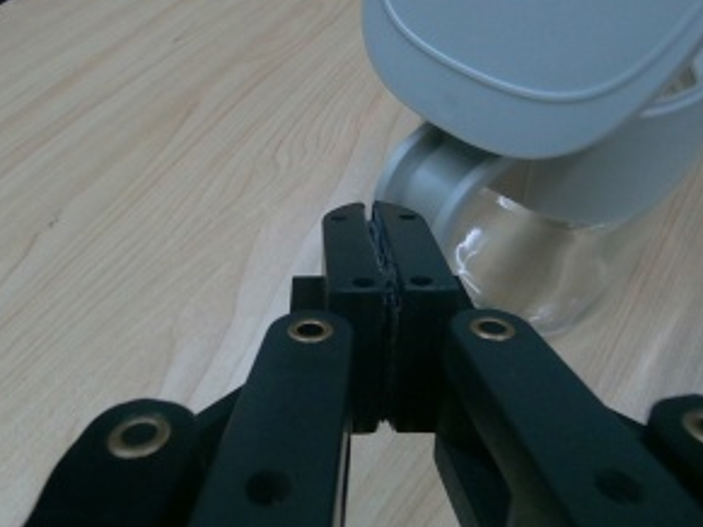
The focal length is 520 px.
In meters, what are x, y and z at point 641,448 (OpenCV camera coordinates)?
(0.029, 0.019, 0.055)

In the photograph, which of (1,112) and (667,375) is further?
(1,112)

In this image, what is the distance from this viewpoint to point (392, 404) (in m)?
0.087

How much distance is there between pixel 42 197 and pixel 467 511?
0.263m

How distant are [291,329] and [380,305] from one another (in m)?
0.015

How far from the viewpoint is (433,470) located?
171 mm

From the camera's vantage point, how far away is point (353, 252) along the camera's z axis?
3.73 inches

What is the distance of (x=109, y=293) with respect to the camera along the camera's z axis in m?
0.220

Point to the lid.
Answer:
(544,49)

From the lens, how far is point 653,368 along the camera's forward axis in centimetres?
18.3

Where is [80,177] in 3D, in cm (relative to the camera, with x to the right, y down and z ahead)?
(-14.1, -4.5, 26.5)

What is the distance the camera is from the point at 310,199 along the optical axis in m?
0.242

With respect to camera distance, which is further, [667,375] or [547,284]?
[547,284]

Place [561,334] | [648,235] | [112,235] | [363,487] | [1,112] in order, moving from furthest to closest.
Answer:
[1,112], [112,235], [648,235], [561,334], [363,487]

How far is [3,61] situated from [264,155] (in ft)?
0.735

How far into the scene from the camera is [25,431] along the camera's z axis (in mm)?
187

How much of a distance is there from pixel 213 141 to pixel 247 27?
0.363ft

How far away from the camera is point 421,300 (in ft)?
0.270
